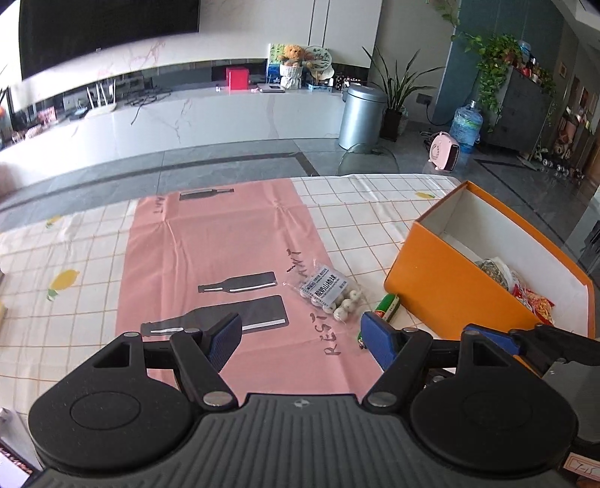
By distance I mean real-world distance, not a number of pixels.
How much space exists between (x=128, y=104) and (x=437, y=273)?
5.702ft

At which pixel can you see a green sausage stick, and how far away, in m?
(386, 308), 0.310 m

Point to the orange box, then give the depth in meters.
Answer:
[450, 289], 0.274 meters

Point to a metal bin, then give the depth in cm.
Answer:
(360, 116), 148.5 cm

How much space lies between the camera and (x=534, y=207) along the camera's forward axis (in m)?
1.590

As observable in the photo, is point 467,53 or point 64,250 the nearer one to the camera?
point 64,250

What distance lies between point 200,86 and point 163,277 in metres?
1.632

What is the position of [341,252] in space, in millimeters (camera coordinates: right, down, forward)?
(59, 2, 399)

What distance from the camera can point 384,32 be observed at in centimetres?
147.7

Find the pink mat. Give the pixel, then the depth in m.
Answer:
[218,255], 0.367 m

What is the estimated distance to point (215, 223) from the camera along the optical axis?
0.410m

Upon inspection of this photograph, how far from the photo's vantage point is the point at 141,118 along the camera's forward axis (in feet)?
4.075

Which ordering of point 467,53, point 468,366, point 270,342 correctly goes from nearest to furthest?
point 468,366 → point 270,342 → point 467,53

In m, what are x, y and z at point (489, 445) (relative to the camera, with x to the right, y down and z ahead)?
(0.039, 0.040, 0.037)

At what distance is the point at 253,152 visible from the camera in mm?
1488

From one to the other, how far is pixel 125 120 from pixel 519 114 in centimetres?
334.9

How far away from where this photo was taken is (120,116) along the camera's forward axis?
117.4cm

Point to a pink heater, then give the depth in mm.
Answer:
[444,152], 1555 mm

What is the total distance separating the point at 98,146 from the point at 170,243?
1.437m

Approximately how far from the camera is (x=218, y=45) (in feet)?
4.247

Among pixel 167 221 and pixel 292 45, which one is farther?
pixel 292 45

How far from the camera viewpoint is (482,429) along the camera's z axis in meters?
0.041
